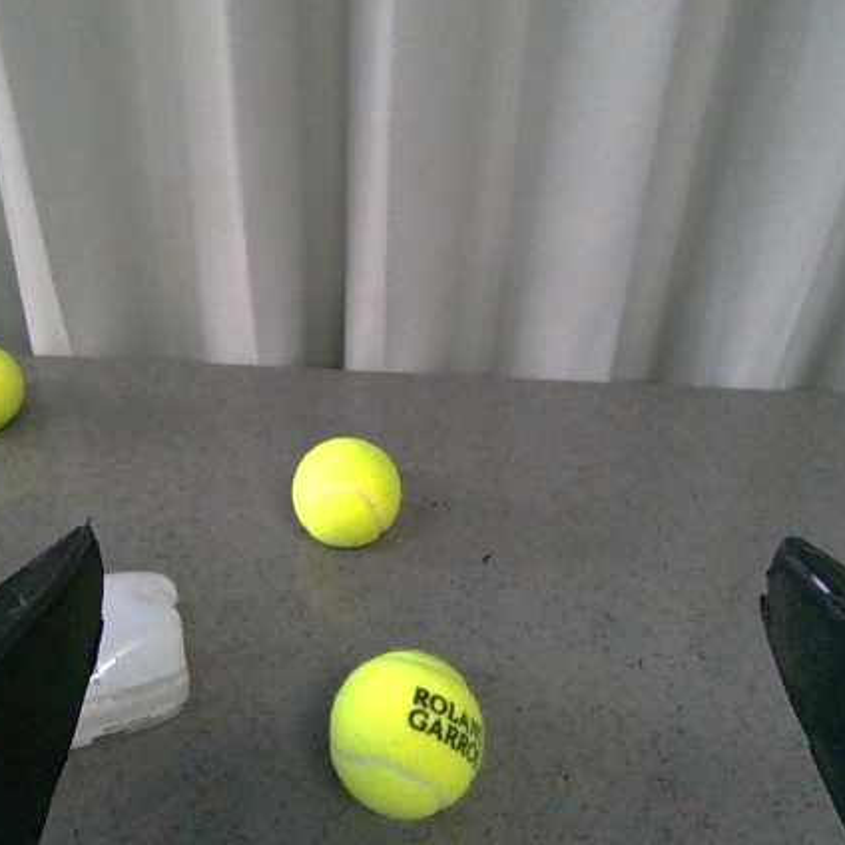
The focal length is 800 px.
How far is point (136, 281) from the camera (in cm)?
70.2
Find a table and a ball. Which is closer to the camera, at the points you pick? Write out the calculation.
Table: pixel (614, 487), depth ≈ 56.1 cm
Ball: pixel (405, 734), depth ≈ 32.4 cm
Comparison: 32.4 < 56.1
Closer to the camera: ball
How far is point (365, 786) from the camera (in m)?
0.327
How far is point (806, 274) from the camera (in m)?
0.628
